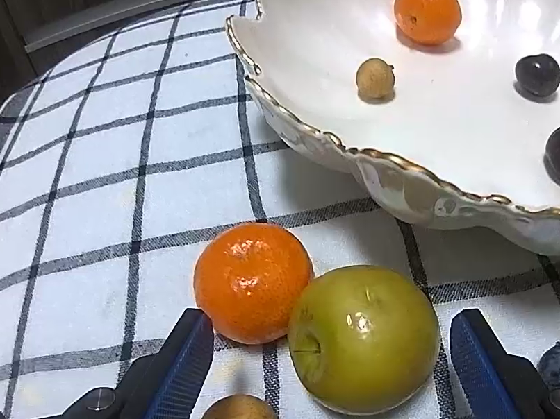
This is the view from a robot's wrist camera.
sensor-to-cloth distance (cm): 21.2
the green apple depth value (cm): 11.3
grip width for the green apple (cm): 4.5
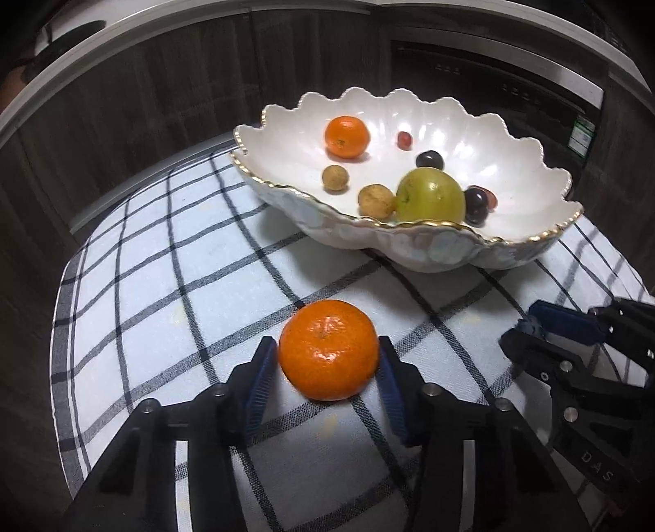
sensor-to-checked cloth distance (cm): 15.0
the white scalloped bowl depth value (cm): 20.3
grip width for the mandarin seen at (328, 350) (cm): 4.3
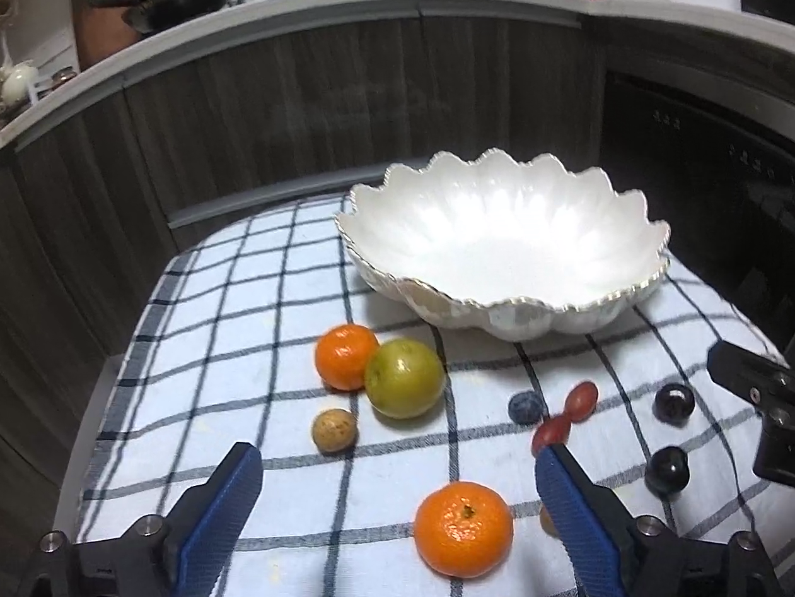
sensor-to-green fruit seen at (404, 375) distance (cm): 21.5
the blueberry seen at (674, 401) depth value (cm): 19.8
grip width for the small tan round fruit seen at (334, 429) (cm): 2.7
